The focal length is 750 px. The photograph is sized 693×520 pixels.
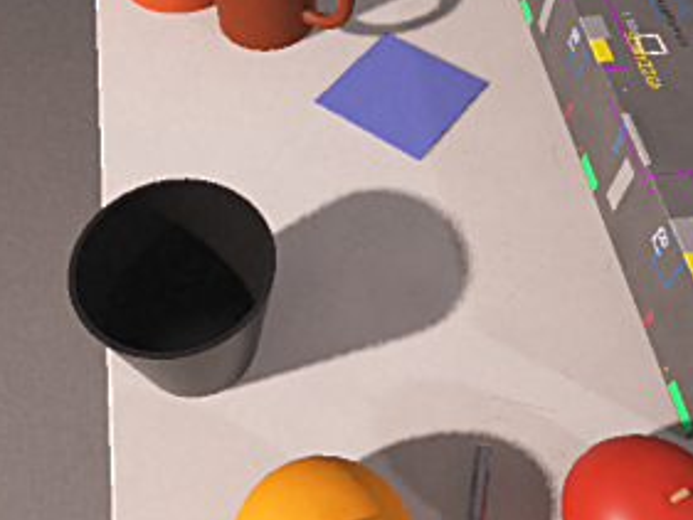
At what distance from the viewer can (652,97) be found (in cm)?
39.2

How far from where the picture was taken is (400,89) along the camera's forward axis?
1.535 ft

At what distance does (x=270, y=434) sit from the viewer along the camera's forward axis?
35.6 cm

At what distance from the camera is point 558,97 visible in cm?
46.4

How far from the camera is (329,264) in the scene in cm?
40.4
